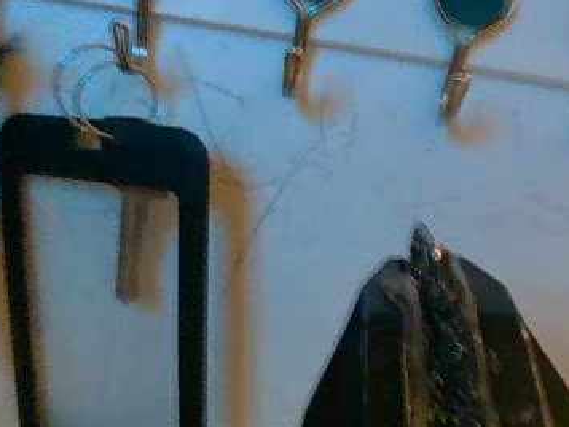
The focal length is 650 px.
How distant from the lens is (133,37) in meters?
0.199

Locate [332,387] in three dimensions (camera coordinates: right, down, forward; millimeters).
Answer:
(6, 22, 82)

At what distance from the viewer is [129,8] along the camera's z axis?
0.196 m

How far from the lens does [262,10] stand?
19.0 cm

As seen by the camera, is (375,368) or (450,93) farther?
(450,93)

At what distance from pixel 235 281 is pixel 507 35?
0.116 metres

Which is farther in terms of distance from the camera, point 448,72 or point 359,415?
point 448,72

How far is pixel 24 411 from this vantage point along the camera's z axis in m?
0.253

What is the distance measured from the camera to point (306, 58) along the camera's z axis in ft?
0.635

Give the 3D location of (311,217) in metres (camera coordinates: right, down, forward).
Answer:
(0.009, 0.001, 0.208)

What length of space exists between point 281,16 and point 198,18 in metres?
0.025

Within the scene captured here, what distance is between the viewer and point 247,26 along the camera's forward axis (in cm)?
19.3

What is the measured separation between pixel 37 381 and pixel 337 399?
0.197 m

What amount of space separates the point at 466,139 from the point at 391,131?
23 millimetres

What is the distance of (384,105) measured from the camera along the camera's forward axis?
19.3cm

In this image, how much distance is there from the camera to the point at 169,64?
0.656ft

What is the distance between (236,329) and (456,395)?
154mm

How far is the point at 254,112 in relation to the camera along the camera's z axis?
20.1cm

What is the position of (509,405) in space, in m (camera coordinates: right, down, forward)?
(0.025, 0.021, 0.070)

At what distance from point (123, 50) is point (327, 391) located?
0.488 feet

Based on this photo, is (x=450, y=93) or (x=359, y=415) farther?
(x=450, y=93)
